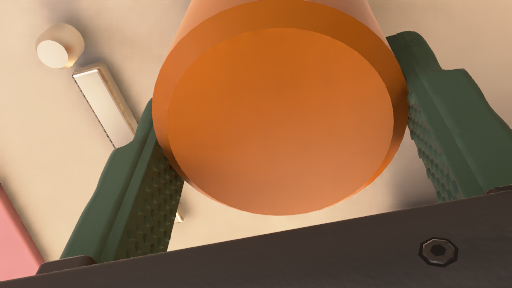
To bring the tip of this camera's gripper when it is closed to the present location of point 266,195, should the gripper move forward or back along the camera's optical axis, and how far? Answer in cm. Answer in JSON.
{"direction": "back", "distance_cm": 1.9}

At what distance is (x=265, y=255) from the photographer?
0.213ft

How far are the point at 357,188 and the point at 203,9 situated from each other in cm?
6.6

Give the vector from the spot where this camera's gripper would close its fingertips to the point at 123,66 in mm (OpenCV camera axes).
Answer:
(-69, -17, 52)

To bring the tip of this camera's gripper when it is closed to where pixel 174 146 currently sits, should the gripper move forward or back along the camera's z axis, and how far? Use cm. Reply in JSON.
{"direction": "back", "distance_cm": 2.9}

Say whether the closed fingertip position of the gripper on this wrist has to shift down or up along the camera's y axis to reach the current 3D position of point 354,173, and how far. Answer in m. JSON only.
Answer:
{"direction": "down", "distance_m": 0.027}

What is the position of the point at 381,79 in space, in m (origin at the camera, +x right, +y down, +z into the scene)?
(0.031, -0.016, 0.109)

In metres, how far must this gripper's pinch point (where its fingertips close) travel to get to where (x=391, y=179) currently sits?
0.11

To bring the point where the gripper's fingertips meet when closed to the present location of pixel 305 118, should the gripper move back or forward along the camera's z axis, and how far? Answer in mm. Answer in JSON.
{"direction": "back", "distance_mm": 35}

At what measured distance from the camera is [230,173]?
0.419 feet

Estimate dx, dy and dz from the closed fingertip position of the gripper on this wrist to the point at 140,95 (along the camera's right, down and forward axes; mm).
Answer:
(-64, -5, 61)

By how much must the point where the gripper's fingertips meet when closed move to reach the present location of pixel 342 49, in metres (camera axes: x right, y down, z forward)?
(0.011, -0.004, -0.047)

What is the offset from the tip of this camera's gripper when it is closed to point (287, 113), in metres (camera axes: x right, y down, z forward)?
(-0.001, 0.010, -0.036)

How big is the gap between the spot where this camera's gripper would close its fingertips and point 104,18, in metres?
0.09

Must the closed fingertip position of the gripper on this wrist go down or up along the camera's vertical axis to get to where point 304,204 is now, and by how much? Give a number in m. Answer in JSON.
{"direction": "down", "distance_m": 0.036}

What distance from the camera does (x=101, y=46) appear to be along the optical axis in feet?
0.65

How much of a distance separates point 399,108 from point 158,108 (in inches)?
2.49

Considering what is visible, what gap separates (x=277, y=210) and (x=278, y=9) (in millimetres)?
61

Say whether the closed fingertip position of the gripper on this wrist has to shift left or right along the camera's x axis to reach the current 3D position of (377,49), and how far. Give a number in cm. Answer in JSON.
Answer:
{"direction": "right", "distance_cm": 2.0}

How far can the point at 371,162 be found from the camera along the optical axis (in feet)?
0.41
